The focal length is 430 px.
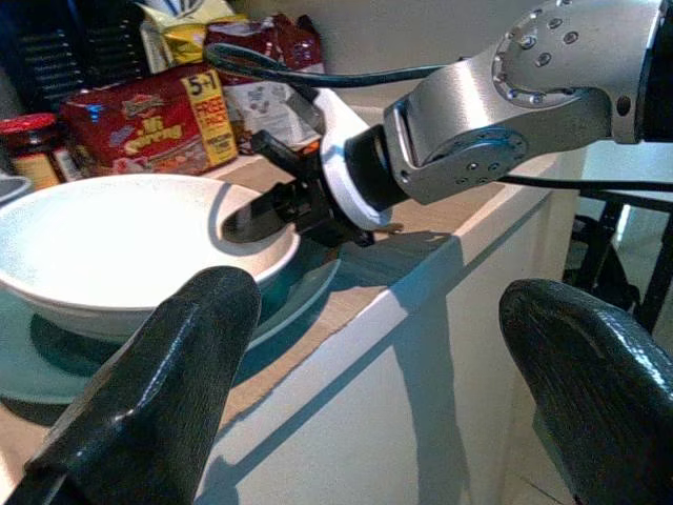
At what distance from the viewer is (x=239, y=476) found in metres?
0.251

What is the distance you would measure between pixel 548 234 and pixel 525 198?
13.9cm

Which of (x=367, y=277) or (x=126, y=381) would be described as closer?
(x=126, y=381)

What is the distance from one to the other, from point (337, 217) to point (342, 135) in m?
0.048

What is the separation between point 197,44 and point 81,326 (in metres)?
0.508

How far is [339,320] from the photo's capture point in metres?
0.273

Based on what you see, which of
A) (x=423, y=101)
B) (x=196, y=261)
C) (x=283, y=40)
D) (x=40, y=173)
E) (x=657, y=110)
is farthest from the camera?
(x=283, y=40)

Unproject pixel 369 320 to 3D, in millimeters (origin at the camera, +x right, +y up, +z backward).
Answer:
(20, -45, -286)

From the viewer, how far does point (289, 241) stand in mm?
264

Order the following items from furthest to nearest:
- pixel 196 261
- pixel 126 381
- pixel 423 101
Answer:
pixel 196 261, pixel 423 101, pixel 126 381

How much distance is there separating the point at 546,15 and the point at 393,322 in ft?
0.672

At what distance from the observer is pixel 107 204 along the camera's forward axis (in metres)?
0.287

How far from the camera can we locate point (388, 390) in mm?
362

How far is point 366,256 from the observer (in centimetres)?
33.4

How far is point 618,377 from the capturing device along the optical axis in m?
0.064

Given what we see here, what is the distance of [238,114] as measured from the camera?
0.570 m

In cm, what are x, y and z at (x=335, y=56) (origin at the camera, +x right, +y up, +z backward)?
(-0.6, 28.5, -61.9)

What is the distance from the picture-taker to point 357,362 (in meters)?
0.307

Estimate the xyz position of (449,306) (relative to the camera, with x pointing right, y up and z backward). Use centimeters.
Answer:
(10.1, -5.0, -39.5)

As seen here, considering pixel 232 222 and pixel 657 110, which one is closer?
pixel 657 110

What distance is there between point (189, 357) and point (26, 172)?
528 mm

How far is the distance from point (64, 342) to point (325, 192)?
17.8cm

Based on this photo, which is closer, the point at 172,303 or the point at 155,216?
the point at 172,303
